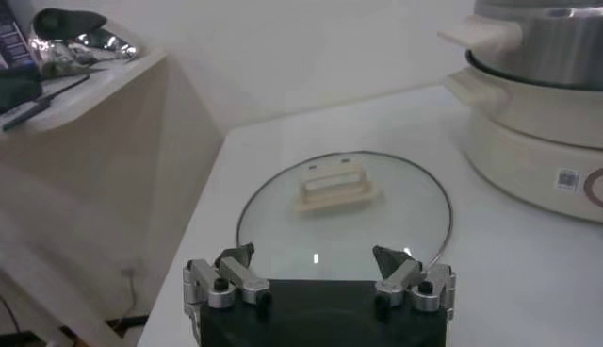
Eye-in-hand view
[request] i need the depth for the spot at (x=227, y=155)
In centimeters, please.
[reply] Maybe 63.0 centimeters.
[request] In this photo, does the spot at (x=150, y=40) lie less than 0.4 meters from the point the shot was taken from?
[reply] no
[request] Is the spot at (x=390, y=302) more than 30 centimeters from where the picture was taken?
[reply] no
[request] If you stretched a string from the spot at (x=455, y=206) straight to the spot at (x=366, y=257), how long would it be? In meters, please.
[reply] Approximately 0.133 meters.
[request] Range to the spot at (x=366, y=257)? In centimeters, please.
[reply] I'd estimate 34.8 centimeters.
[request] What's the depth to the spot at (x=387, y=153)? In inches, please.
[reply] The spot at (x=387, y=153) sits about 20.0 inches away.
